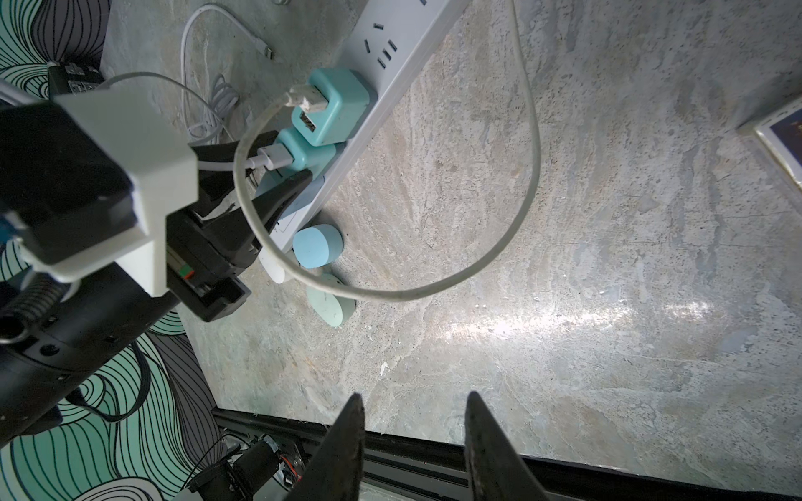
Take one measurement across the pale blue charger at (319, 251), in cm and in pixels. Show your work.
Physical size ≈ 3.9 cm
Edges: (312, 227), (324, 265)
Size in the image = √((324 − 312)² + (265 − 227)²) = 40 px
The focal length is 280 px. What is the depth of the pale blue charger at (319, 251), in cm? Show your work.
Distance = focal length × physical size / size in the image = 280 × 3.9 / 40 = 27.3 cm
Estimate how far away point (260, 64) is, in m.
0.309
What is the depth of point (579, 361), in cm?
20.8
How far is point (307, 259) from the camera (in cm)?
30.5
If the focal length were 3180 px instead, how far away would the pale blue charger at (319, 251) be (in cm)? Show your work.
Distance = focal length × physical size / size in the image = 3180 × 3.9 / 40 = 310.1 cm
